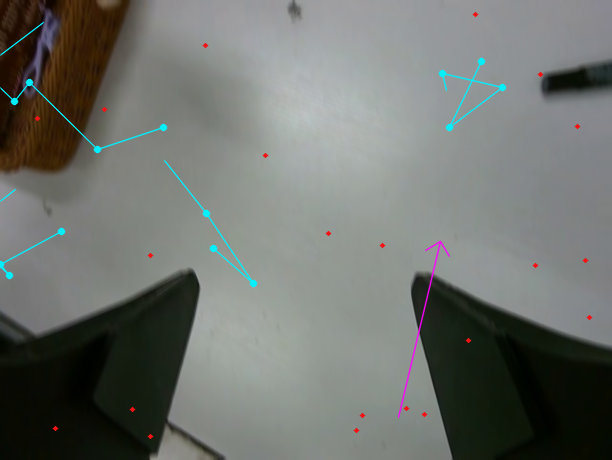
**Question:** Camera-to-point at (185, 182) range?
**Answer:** 0.391 metres

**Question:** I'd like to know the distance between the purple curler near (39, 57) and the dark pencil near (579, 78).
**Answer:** 0.546 metres

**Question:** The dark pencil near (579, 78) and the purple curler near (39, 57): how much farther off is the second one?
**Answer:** 0.136 metres

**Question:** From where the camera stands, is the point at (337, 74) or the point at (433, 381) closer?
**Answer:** the point at (433, 381)

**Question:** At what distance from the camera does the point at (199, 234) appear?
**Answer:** 0.385 metres

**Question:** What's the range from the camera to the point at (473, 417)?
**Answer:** 0.094 metres

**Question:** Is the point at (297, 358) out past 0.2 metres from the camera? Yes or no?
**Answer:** yes

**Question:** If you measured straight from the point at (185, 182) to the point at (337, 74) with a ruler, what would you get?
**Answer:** 0.185 metres

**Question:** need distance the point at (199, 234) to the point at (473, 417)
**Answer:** 0.329 metres

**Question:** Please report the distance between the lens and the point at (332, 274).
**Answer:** 0.349 metres

